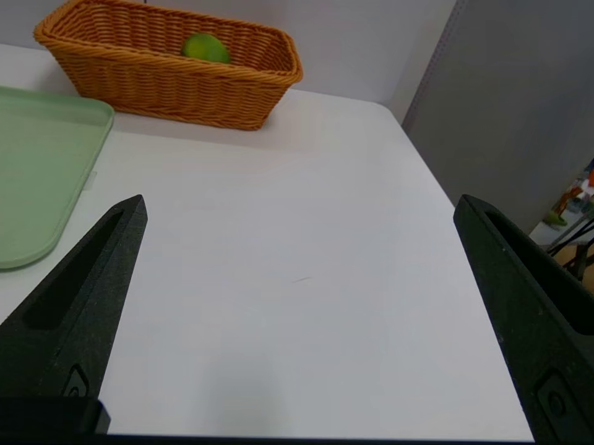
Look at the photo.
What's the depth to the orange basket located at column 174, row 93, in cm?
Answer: 45
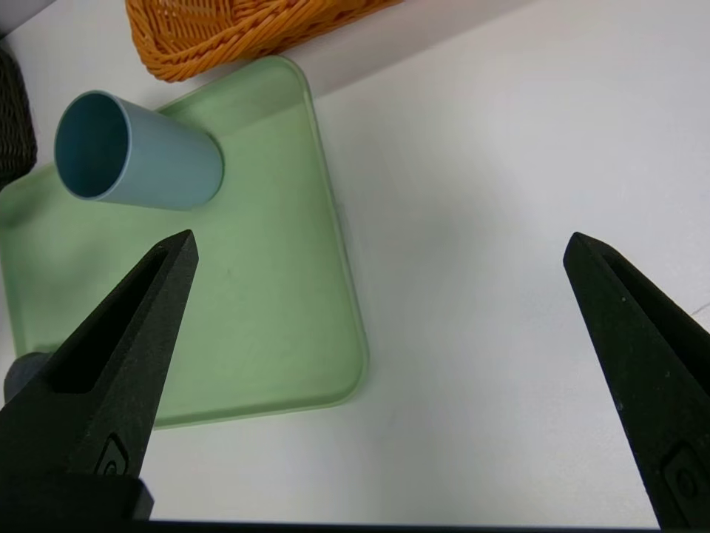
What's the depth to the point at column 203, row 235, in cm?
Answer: 40
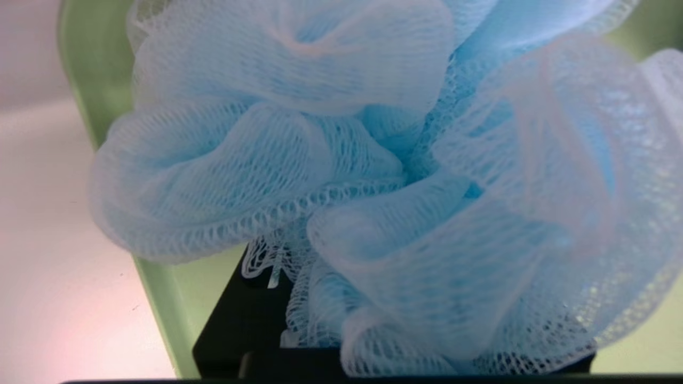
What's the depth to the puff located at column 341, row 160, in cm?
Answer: 10
